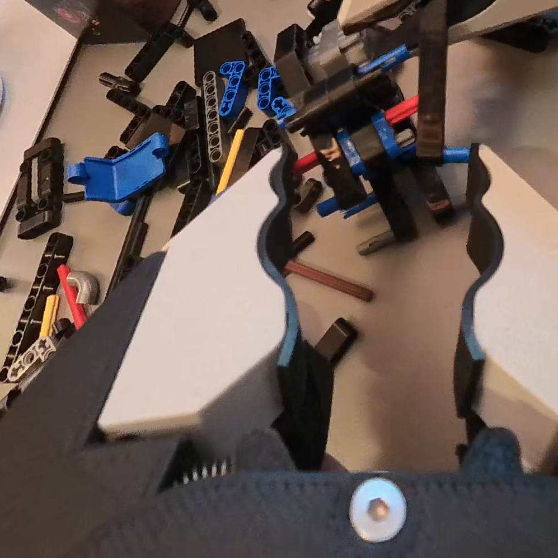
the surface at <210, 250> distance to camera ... 3.8 in
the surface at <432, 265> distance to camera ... 6.3 in
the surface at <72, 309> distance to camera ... 9.6 in
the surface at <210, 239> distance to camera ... 3.9 in
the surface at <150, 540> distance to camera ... 2.2 in
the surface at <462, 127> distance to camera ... 6.4 in
